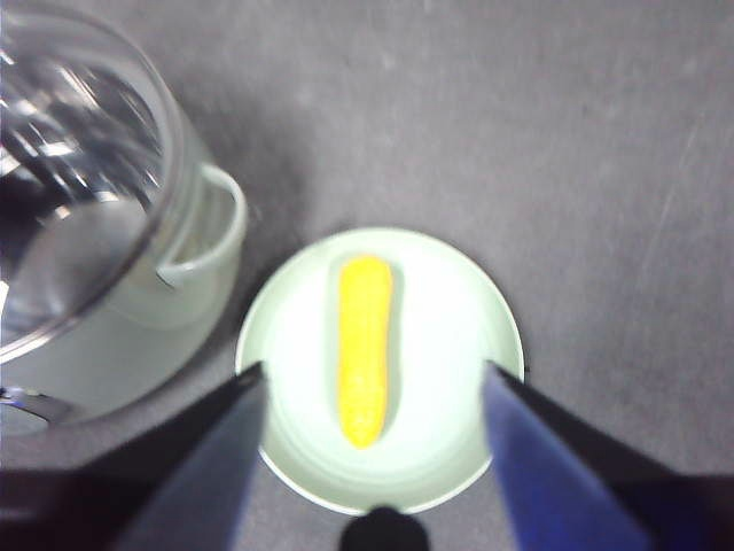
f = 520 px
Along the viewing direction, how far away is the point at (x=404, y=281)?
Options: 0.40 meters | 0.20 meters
0.40 meters
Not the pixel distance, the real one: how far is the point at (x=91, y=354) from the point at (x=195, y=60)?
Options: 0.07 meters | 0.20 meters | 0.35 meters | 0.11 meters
0.35 meters
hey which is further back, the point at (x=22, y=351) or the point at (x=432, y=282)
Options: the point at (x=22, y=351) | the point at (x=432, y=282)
the point at (x=432, y=282)
